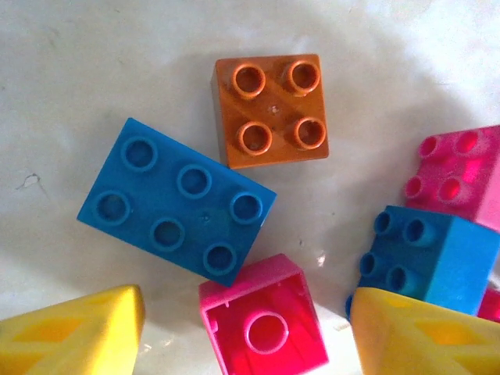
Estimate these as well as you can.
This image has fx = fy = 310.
Q1. Would the NumPy slice img[:, img.shape[1] // 2:] include the blue lego at (x=160, y=197)?
A1. no

Q2. Knock the blue lego at (x=160, y=197) into the pink brick at (x=261, y=320): which way does the pink brick at (x=261, y=320) go on camera, left or right?
A2. right

